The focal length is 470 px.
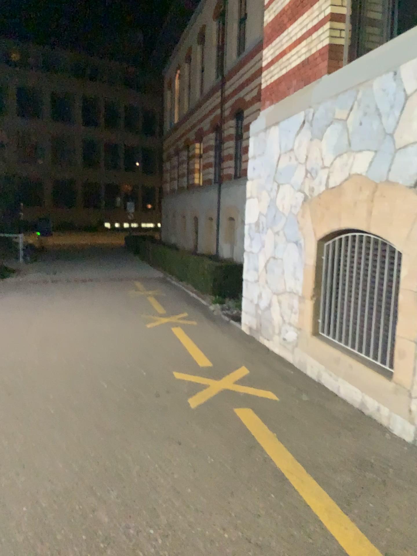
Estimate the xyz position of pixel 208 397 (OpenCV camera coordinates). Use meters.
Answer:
(0.01, 1.12, 4.16)

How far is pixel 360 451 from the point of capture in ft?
10.3

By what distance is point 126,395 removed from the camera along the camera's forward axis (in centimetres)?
422

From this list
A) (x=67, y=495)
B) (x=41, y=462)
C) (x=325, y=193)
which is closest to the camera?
(x=67, y=495)

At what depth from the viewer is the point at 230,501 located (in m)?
2.59

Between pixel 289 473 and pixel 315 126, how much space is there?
3.25 m

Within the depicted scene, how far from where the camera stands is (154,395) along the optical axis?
13.9ft

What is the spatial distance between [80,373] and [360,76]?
3832 mm

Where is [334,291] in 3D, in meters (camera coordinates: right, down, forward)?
(1.20, 0.18, 4.42)

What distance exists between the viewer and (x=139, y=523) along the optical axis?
7.89ft

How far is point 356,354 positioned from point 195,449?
5.66 feet

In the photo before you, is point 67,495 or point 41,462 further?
point 41,462

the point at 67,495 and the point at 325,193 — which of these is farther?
the point at 325,193

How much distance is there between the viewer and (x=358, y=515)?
2471mm

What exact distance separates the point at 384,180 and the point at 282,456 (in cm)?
214

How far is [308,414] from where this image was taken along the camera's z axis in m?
3.80

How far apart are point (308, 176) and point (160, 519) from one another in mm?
3487

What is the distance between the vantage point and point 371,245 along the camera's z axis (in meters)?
3.93

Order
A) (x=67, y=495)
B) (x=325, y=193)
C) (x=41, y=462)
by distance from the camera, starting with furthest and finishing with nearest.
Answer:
1. (x=325, y=193)
2. (x=41, y=462)
3. (x=67, y=495)

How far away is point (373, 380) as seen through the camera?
3.74 meters

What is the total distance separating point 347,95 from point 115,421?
11.0ft

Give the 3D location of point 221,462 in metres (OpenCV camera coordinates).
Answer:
(0.09, 1.24, 3.03)
